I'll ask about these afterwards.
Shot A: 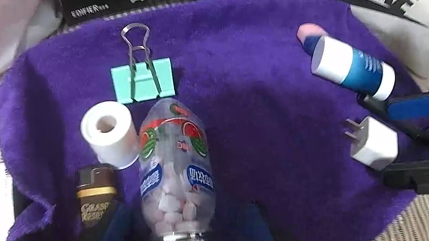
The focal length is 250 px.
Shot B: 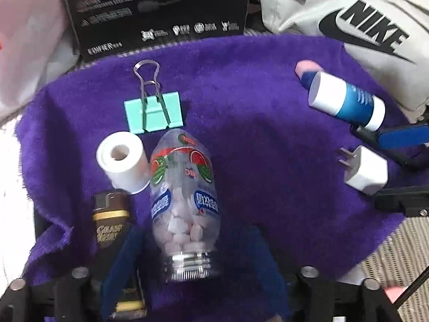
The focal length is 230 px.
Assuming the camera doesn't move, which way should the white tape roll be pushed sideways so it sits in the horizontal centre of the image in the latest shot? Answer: Right
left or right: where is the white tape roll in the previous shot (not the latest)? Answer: Left
